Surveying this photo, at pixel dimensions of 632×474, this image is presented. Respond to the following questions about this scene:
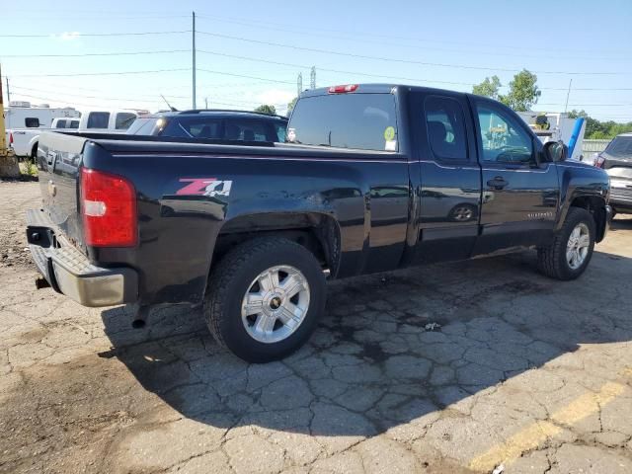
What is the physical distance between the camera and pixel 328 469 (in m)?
2.44

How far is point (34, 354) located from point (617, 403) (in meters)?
3.90

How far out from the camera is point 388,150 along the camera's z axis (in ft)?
13.4

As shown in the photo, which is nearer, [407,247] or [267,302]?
[267,302]

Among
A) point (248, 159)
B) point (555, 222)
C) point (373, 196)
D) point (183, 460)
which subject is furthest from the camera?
point (555, 222)

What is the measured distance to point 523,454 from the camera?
261 cm

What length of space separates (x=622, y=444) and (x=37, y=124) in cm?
2460

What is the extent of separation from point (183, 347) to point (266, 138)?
16.8 feet

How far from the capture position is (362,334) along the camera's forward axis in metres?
4.05

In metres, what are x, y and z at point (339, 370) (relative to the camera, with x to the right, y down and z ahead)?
(0.16, 0.91, 3.43)

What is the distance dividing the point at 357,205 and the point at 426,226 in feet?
2.62

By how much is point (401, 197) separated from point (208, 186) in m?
1.59

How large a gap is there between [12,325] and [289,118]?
3.19m

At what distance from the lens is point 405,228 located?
3.99 metres

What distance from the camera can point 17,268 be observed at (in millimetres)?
5586

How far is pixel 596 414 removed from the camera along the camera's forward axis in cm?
300

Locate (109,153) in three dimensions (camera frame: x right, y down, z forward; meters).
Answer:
(-1.11, -0.45, 2.70)

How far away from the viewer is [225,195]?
3.01 meters

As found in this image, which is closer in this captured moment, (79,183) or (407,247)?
(79,183)

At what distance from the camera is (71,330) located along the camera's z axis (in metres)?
3.98

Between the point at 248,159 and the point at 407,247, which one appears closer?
the point at 248,159

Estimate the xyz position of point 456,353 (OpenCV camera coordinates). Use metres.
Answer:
(1.05, 0.87, 3.76)

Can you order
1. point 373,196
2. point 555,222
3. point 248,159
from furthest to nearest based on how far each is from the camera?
point 555,222
point 373,196
point 248,159
